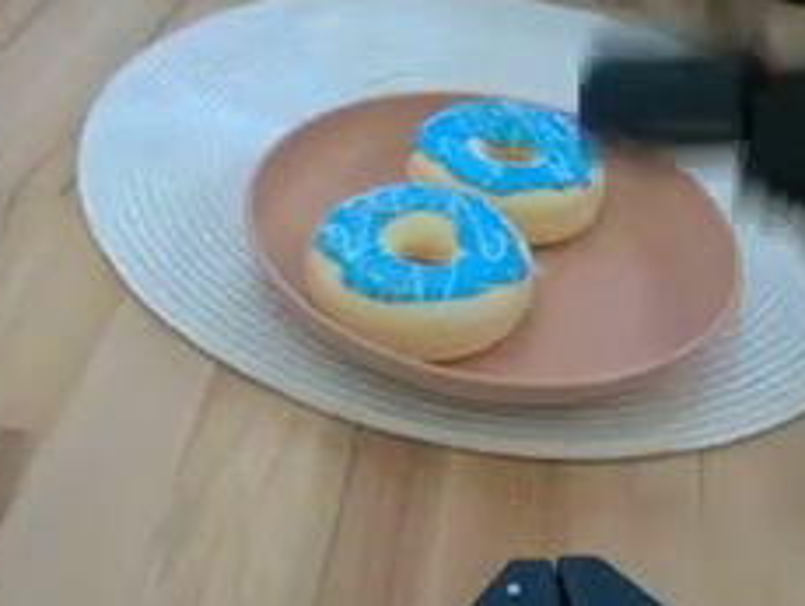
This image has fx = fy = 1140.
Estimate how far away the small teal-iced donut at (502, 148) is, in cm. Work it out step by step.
True span ~ 8.0 cm
Opposite edges: (436, 116), (598, 206)
Span in the image = sqrt((598 - 436)**2 + (206 - 116)**2) = 185 px
Distance = focal length * true span / span in the image = 1140 * 8.0 / 185 = 49.3 cm
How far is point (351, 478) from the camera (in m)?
0.376
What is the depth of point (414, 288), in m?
0.395
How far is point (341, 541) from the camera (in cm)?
35.6
